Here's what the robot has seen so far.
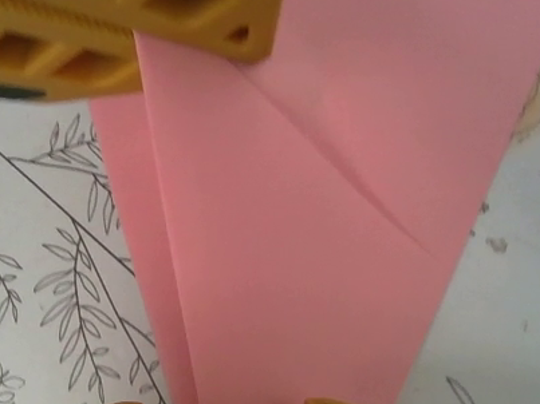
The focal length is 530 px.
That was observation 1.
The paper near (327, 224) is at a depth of 11.2 cm.
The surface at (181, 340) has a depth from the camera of 11.7 cm.
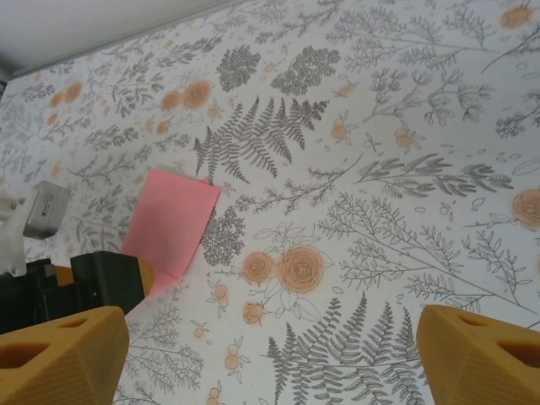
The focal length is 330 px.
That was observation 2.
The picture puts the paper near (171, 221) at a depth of 35.7 cm.
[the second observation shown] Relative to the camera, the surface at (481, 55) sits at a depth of 27.4 cm.
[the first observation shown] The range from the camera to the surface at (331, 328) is 10.9 cm.
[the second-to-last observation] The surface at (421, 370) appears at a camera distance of 11.6 cm.
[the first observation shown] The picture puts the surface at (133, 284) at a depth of 12.1 cm.
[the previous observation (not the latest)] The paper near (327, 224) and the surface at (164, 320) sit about 4.3 cm from each other.
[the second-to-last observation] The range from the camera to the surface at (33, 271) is 12.1 cm.
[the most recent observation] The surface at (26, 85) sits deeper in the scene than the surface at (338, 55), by 27.5 cm.
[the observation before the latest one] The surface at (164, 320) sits 11.8 cm from the camera.
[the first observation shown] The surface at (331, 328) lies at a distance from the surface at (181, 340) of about 3.4 cm.
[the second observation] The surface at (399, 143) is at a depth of 28.0 cm.
